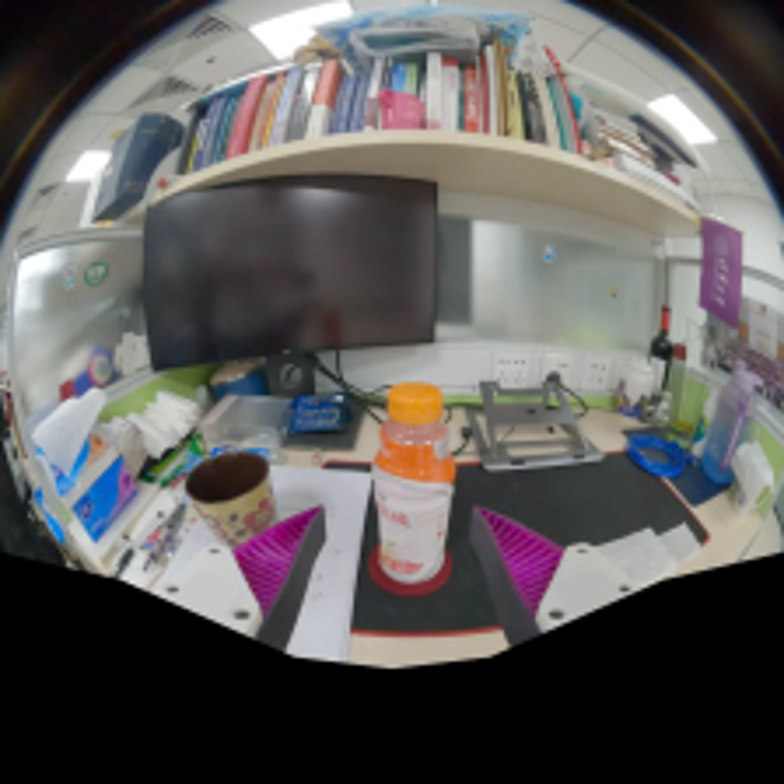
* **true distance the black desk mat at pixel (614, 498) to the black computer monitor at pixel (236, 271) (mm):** 695
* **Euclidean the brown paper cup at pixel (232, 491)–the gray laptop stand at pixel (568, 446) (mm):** 535
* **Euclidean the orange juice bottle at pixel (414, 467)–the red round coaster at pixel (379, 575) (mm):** 154
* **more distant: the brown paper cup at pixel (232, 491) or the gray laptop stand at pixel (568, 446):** gray laptop stand
